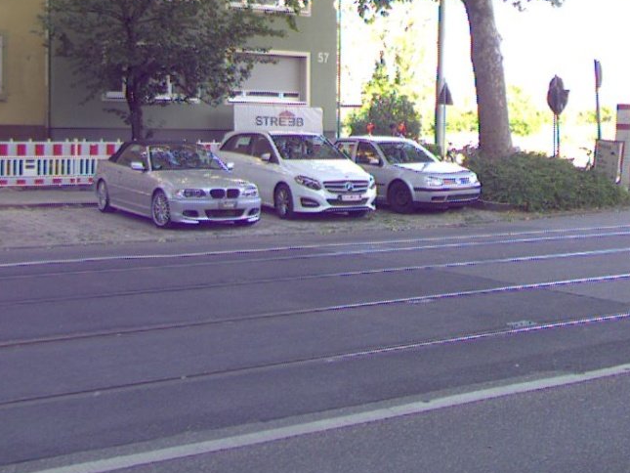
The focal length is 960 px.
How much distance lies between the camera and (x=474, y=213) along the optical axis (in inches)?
717

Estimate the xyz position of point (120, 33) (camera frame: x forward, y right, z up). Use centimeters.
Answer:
(2474, -508, 508)

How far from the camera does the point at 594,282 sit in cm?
886

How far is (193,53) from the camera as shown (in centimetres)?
2434

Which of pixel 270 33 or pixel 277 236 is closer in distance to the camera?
pixel 277 236

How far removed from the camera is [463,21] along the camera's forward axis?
2214cm

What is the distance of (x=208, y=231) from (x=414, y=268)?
5.61 m

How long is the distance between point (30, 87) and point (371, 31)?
39238 millimetres

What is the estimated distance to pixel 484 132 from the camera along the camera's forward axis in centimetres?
2177

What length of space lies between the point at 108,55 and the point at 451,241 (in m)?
15.4

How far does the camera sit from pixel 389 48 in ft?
210

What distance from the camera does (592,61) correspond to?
21.3m

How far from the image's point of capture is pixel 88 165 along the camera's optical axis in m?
21.8

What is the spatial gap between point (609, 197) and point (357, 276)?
526 inches

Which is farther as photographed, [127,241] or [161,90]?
[161,90]

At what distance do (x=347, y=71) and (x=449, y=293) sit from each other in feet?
200

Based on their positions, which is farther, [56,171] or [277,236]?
[56,171]

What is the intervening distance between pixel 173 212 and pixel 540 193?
8.27 m

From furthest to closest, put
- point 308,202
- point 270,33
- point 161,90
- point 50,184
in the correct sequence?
point 270,33 → point 161,90 → point 50,184 → point 308,202

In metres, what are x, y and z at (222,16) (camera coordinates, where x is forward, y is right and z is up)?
(29.78, -2.91, 6.67)

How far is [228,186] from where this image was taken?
1556cm

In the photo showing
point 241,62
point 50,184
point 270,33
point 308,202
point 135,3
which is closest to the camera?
point 308,202

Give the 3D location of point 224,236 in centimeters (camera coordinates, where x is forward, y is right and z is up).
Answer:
(1338, -126, 2)
